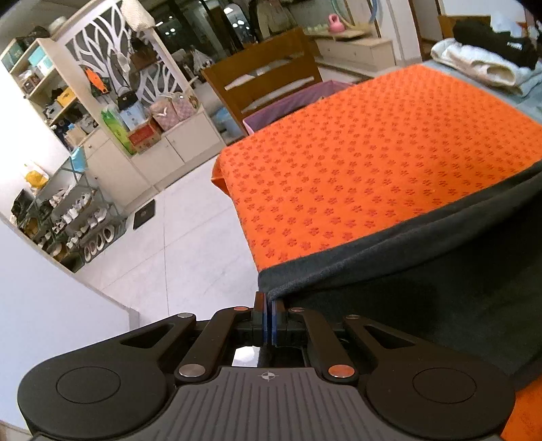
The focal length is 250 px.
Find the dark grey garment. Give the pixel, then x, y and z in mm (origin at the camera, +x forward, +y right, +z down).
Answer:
(424, 272), at (201, 142, 45)

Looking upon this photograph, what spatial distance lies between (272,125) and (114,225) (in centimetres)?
228.4

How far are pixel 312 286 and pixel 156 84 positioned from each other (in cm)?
240.5

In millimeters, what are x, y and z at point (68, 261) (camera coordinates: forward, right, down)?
(2132, -2237, 409)

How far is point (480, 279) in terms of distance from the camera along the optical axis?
6.74 inches

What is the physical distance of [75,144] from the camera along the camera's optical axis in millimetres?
1696

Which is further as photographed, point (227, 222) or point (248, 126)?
point (227, 222)

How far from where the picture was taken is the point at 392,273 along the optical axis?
215 mm

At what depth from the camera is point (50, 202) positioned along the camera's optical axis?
1701 millimetres

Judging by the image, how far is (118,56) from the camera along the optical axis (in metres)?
1.60

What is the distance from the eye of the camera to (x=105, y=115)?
1.75 m

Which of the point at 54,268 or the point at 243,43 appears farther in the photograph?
the point at 243,43

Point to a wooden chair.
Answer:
(265, 78)

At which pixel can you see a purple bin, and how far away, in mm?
(292, 102), 887 mm

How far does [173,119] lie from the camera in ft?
6.40

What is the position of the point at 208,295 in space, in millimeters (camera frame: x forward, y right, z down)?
(1273, -330, 393)

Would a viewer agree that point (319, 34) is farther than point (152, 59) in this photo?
Yes

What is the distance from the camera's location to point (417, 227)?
236mm

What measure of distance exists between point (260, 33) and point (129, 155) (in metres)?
3.63

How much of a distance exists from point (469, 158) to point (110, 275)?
226.3cm
